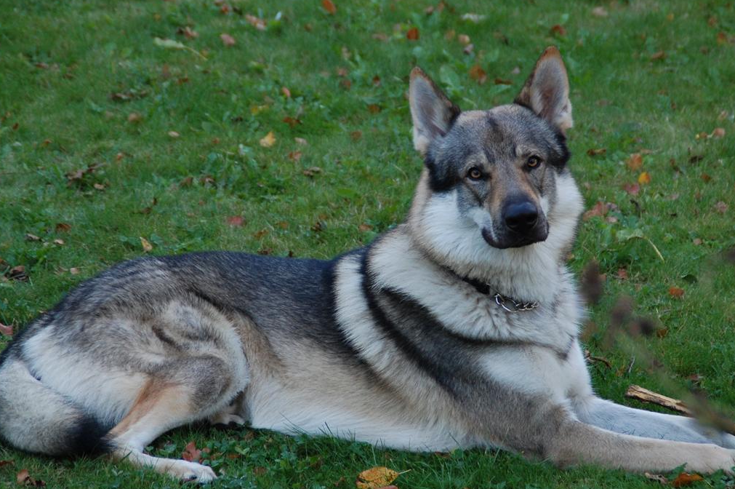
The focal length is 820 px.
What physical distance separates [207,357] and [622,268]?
3.50 metres

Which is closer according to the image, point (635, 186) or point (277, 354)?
point (277, 354)

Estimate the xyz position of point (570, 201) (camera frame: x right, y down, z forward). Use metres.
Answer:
(1.18, -0.25, 4.74)

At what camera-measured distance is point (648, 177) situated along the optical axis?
785 cm

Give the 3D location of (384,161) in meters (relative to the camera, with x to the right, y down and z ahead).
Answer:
(0.18, -0.85, 8.40)

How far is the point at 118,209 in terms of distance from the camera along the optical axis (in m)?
7.56

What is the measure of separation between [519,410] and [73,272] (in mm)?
3965

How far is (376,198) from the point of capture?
7.69 m

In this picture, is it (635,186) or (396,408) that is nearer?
(396,408)

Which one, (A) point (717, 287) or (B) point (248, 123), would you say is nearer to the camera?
(A) point (717, 287)

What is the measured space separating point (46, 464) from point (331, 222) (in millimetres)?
3537

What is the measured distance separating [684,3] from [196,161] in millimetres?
7271

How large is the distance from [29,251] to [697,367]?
17.0 feet

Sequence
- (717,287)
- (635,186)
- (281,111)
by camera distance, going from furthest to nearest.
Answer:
(281,111) → (635,186) → (717,287)

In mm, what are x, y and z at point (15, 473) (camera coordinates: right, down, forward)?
(-1873, 1217, 4378)

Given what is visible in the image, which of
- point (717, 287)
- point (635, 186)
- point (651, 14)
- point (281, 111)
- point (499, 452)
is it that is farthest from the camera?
point (651, 14)

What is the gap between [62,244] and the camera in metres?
7.03

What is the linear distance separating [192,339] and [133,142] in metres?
4.45

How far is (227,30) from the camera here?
10805 mm

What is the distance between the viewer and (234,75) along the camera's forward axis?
386 inches

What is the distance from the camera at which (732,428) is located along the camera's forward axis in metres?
2.52

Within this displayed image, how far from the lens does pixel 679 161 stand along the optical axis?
8.15 m

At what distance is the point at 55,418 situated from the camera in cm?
448
